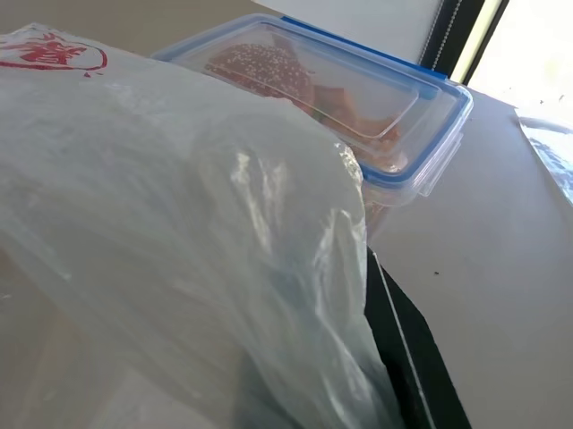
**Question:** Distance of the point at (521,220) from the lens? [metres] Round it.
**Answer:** Maybe 0.29 m.

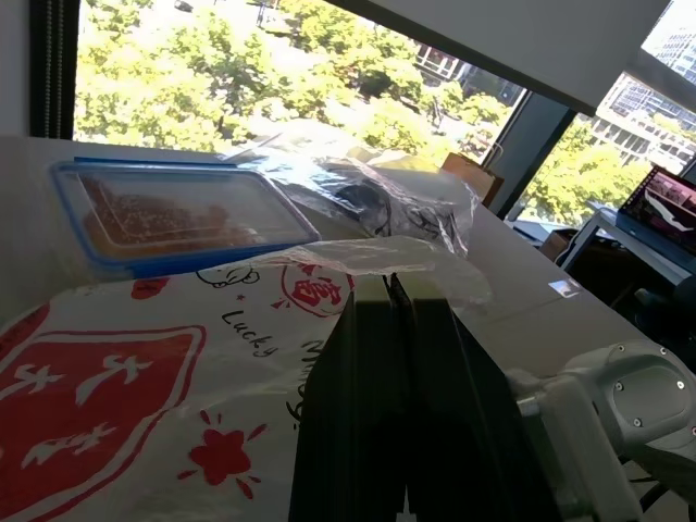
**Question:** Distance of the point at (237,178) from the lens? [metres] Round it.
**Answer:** Maybe 0.46 m.

